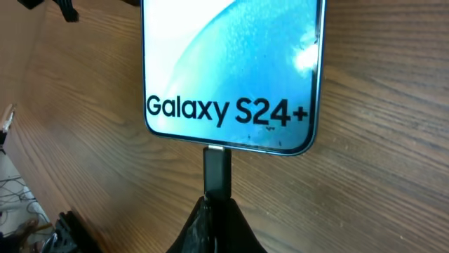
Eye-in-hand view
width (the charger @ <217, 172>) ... 0.011 metres
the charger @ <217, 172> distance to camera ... 0.086 metres
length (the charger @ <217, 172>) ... 0.020 metres
